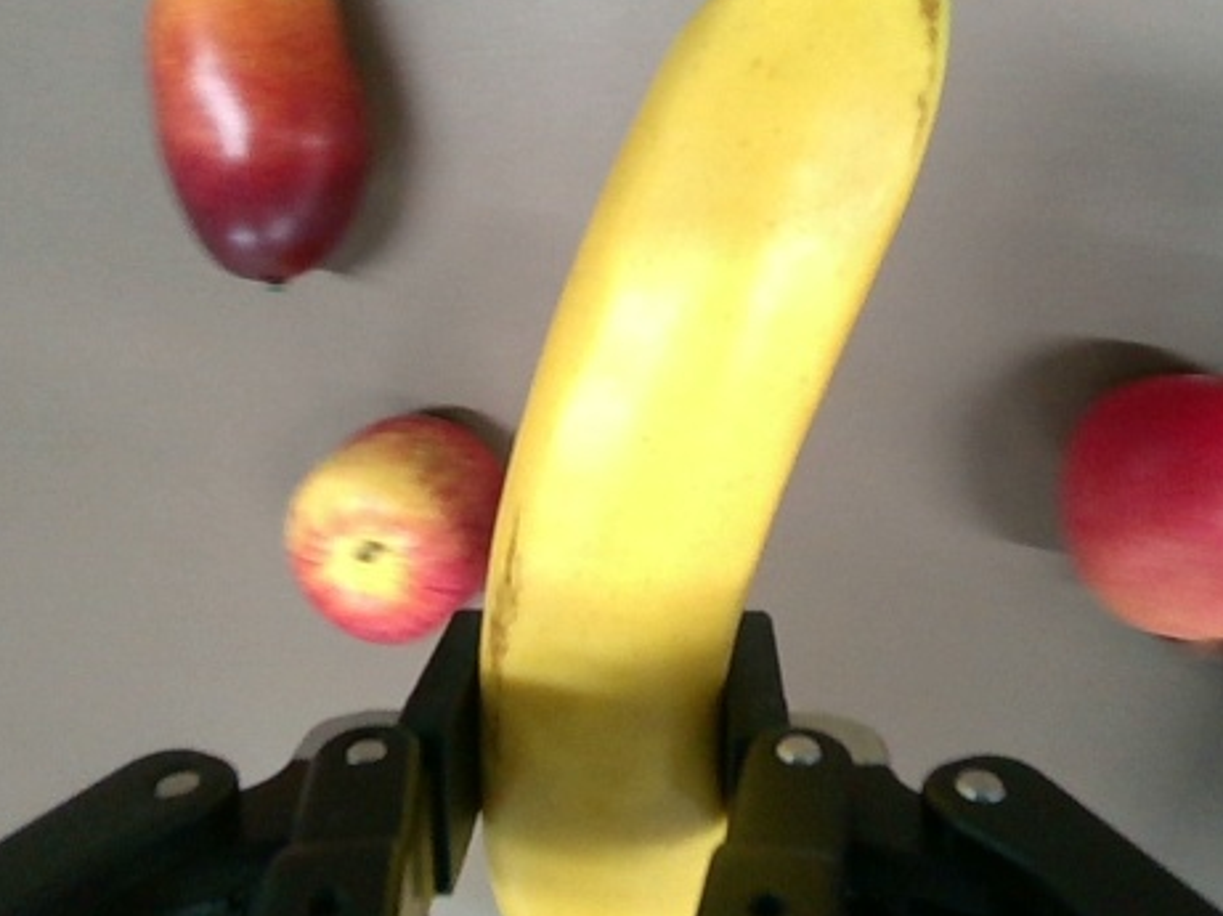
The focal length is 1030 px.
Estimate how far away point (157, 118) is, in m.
0.325
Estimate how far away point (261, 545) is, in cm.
42.4
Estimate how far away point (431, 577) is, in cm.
33.8
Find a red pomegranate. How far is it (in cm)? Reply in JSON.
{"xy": [1205, 505], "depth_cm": 27.2}
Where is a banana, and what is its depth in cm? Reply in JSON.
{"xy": [701, 359], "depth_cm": 12.4}
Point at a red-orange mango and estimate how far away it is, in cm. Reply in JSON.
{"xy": [253, 83], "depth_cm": 31.2}
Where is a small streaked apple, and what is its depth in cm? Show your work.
Location: (388, 521)
Edge pixels: (372, 641), (408, 413)
Span in pixels = √((408 − 372)² + (641 − 413)²) = 231 px
Actual span ≈ 7.8 cm
Depth = focal length × actual span ÷ span in pixels = 1030 × 7.8 ÷ 231 = 34.8 cm
